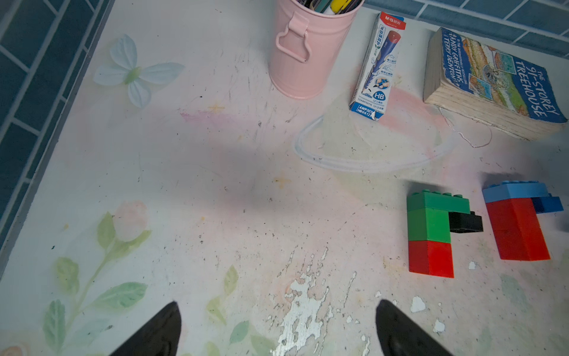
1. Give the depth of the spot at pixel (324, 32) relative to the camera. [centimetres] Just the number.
21.3
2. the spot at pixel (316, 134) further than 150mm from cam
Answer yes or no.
yes
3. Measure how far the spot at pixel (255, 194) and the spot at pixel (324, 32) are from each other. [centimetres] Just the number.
19.1
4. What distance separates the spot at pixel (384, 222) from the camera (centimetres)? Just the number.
28.0
